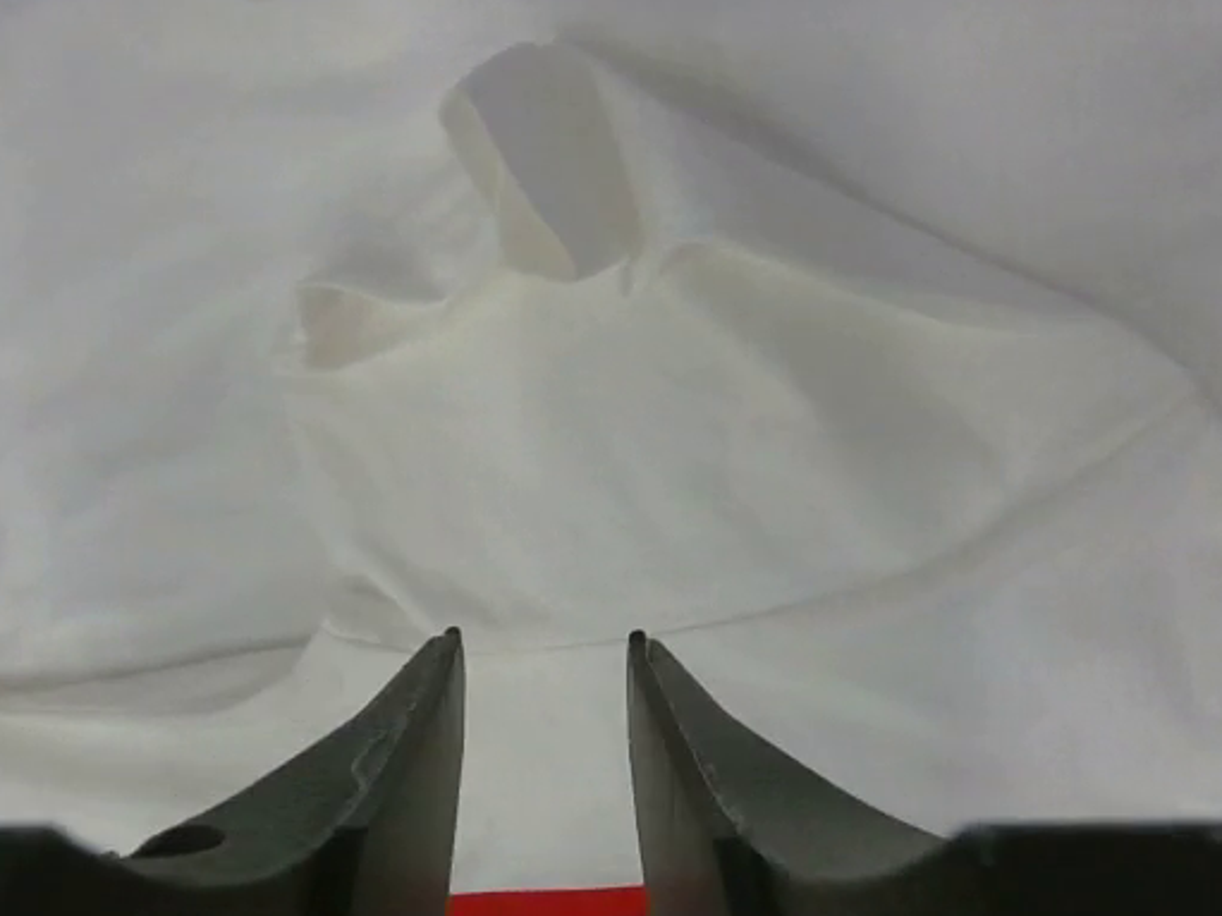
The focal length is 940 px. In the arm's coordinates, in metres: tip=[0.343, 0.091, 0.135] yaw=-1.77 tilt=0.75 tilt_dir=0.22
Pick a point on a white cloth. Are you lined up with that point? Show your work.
White cloth: at (555, 302)
Going straight down, the gripper lands at: (703, 527)
Offset right in the picture: about -0.042 m
Offset up in the picture: about 0.062 m
Picture right, in the arm's axes = (cos(yaw), sin(yaw)) = (cos(-1.77), sin(-1.77)) = (-0.198, -0.980)
Picture up, in the arm's axes = (-sin(yaw), cos(yaw)) = (0.980, -0.198)
Move = offset right * picture right + offset up * picture up = -0.042 * (-0.198, -0.980) + 0.062 * (0.980, -0.198) = (0.069, 0.029) m
Target = tip + move = (0.343, 0.091) + (0.069, 0.029) = (0.412, 0.120) m
Distance to move = sqrt(0.069^2 + 0.029^2) = 0.075 m
Lined up (within 0.02 m)? 0.075 >= 0.02, so no
